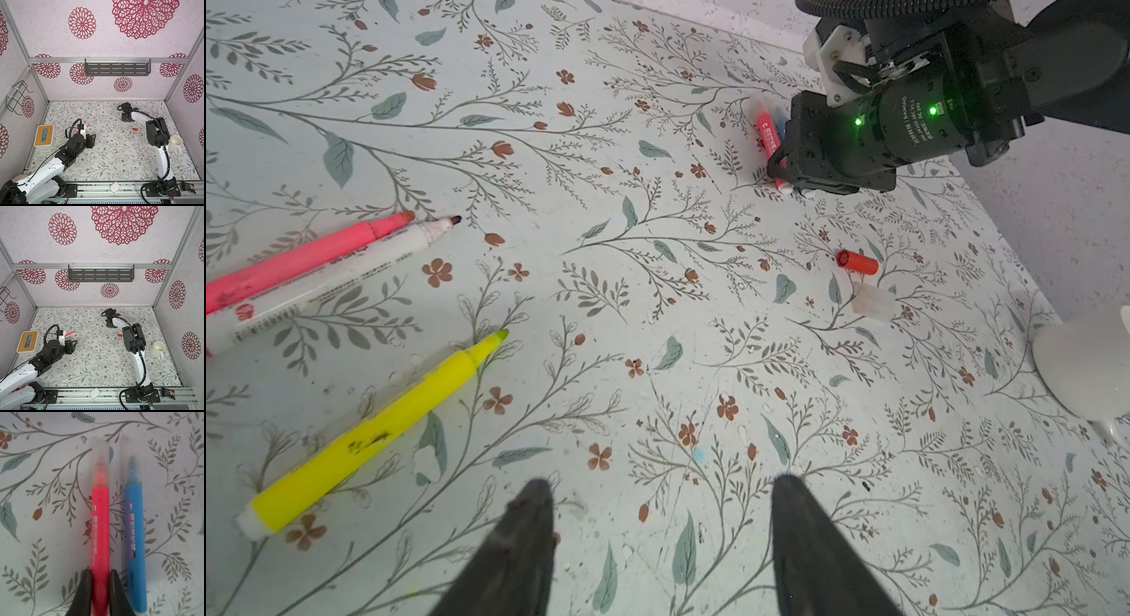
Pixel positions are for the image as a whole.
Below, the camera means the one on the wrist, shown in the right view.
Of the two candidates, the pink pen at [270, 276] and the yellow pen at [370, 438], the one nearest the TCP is the yellow pen.
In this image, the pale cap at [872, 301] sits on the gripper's right.
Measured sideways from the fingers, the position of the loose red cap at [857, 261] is 18cm to the right.
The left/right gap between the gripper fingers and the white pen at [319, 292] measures 17cm to the left.
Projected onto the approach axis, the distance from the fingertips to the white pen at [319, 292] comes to 13cm.
